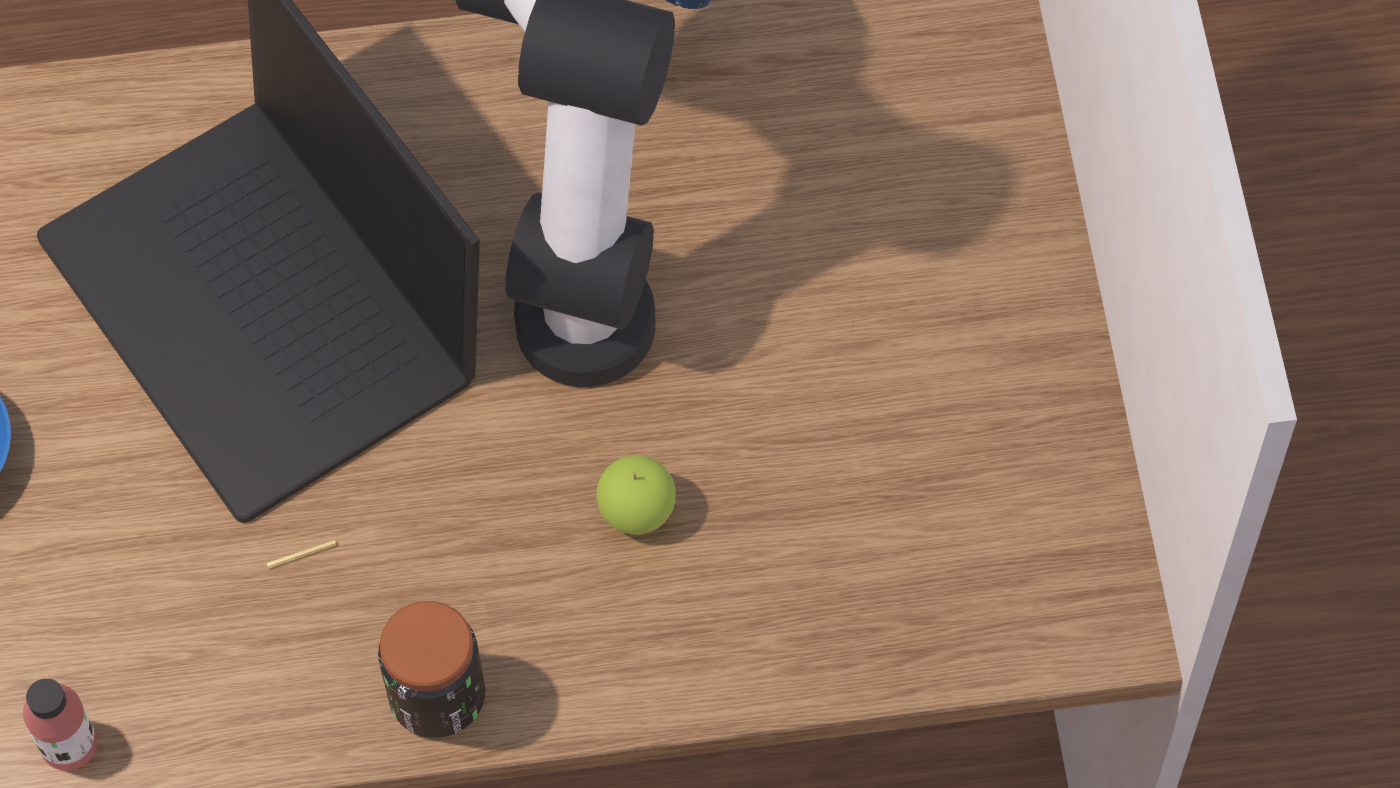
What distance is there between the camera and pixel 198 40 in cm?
391.6

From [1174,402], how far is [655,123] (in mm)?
614

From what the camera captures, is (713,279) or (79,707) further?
(713,279)

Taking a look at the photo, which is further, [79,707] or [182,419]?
[182,419]

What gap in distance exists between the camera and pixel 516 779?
3477 millimetres

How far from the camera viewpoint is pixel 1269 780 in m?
3.466

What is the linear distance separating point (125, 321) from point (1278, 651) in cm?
134.1

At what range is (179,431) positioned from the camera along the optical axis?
2846mm

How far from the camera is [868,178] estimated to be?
2.970m

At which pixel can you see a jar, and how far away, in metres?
(431, 669), 2.633 metres

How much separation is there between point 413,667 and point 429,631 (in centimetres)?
3.3

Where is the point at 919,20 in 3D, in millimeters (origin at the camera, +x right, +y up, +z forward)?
(204, 347, 3048)

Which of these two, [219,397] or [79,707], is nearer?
[79,707]

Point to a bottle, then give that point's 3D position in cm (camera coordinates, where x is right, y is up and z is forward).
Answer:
(59, 725), at (-51.6, -26.7, 264.6)

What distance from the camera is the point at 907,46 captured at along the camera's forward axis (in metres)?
3.035

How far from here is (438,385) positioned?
286.4cm

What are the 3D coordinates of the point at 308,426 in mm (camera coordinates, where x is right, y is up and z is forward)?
(-339, -28, 2847)

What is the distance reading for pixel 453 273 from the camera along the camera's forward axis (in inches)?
108.48

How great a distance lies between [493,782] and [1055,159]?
3.166 ft
